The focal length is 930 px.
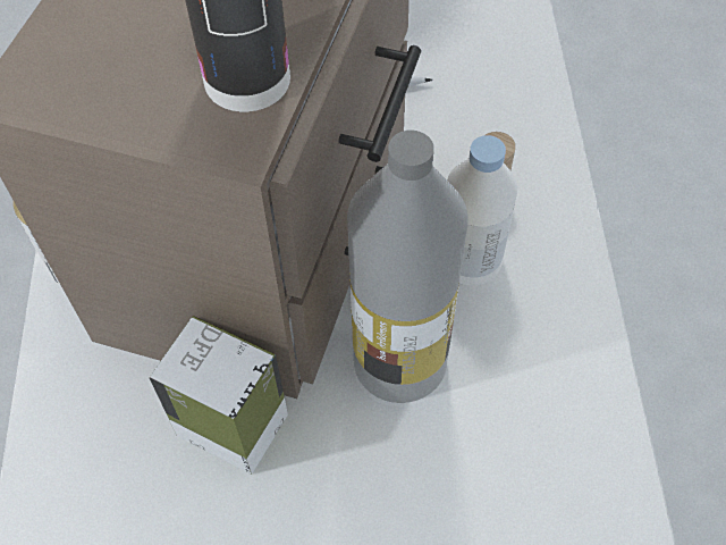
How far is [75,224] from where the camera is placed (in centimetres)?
69.6

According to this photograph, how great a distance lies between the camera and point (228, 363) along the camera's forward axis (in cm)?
73.6

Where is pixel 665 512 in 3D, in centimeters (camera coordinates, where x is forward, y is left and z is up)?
(79.2, -26.0, -20.6)

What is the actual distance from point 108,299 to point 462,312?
0.330 metres

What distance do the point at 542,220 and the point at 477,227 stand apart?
15.1cm

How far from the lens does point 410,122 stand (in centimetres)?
102.6

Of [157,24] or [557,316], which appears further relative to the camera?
[557,316]

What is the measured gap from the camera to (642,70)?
92.17 inches

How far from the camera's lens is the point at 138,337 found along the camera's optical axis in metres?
0.843

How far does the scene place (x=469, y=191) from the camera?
80.6cm

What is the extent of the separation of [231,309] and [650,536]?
0.401 m

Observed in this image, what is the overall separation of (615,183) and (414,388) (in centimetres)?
146.9

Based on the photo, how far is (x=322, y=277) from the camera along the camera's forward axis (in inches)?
30.40

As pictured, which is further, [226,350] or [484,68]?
[484,68]

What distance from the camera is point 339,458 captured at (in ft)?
2.696

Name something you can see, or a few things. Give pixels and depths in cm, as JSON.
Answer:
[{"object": "box", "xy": [221, 393], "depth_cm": 72.3}, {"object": "bottle", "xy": [405, 271], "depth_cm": 65.6}]

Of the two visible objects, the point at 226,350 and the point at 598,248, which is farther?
the point at 598,248

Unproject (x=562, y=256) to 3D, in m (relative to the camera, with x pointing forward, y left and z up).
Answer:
(0.931, -0.201, 0.017)
